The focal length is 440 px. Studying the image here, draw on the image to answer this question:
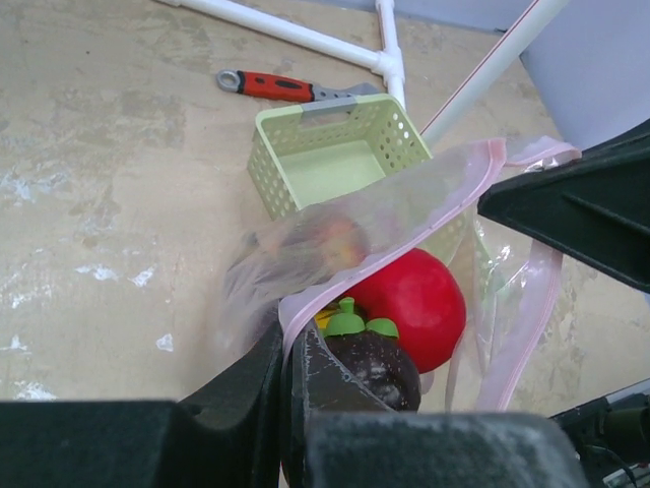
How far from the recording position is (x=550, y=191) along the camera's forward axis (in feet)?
0.647

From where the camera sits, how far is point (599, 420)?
0.562 meters

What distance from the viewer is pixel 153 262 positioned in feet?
1.449

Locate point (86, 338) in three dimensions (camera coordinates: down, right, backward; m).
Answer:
(0.085, -0.217, -0.389)

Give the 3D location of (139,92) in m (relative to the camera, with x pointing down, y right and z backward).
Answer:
(-0.182, -0.223, -0.519)

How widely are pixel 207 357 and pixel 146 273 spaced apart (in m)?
0.104

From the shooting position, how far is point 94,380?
37.8cm

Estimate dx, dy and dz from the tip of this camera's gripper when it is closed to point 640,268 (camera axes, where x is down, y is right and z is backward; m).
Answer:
(-0.015, 0.147, -0.042)

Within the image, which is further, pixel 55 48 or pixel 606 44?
pixel 606 44

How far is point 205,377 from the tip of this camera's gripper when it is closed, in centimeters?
30.6

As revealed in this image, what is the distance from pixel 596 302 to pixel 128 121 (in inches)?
28.17

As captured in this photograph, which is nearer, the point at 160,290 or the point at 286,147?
the point at 160,290

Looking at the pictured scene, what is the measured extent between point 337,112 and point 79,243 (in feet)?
1.054

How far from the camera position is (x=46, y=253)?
405 mm

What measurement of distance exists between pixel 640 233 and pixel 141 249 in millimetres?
411

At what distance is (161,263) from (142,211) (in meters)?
0.062

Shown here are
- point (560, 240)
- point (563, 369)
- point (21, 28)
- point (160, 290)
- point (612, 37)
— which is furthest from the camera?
point (612, 37)

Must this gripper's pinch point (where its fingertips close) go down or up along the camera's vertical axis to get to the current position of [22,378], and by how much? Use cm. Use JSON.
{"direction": "down", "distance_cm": 8.8}

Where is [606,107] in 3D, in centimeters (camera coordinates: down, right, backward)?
(-25.5, 52.6, -81.8)

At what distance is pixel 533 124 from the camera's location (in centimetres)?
82.6

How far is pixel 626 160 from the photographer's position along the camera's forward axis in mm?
179

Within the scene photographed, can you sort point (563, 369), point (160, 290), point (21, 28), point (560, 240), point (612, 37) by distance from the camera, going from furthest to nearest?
point (612, 37)
point (563, 369)
point (21, 28)
point (160, 290)
point (560, 240)

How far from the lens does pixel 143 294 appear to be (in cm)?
42.5

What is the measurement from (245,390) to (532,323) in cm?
17.5

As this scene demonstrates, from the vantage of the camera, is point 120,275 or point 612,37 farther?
point 612,37

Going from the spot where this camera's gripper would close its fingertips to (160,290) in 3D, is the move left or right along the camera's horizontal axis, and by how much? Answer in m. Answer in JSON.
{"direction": "left", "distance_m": 0.154}

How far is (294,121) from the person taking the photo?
0.501 m
